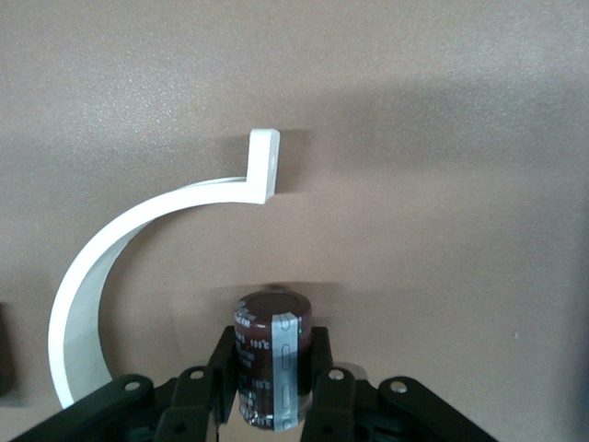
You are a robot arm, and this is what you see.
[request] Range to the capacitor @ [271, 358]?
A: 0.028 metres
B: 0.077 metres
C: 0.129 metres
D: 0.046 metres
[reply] C
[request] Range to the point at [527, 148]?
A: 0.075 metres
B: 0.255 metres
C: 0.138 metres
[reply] C
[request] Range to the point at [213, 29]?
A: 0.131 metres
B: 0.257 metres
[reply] A
